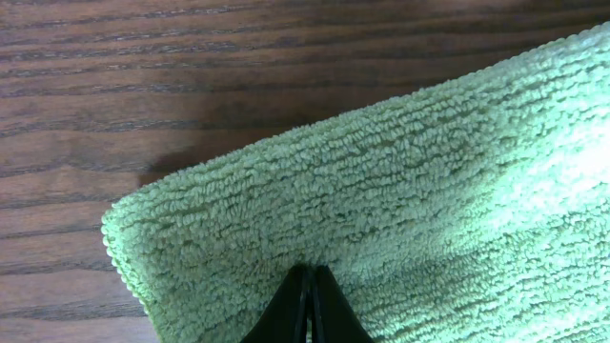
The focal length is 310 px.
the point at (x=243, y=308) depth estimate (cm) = 9.1
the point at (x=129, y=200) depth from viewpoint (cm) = 8.3
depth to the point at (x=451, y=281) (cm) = 9.3
